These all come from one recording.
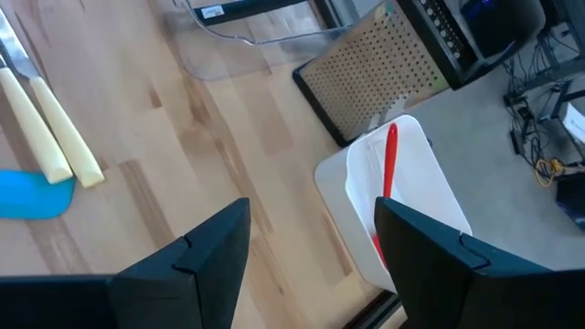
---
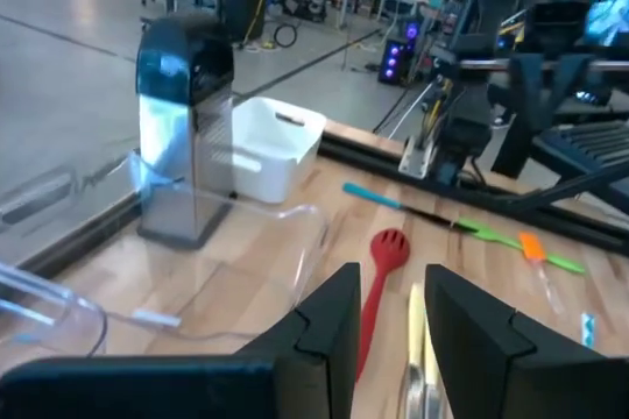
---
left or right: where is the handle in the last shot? right
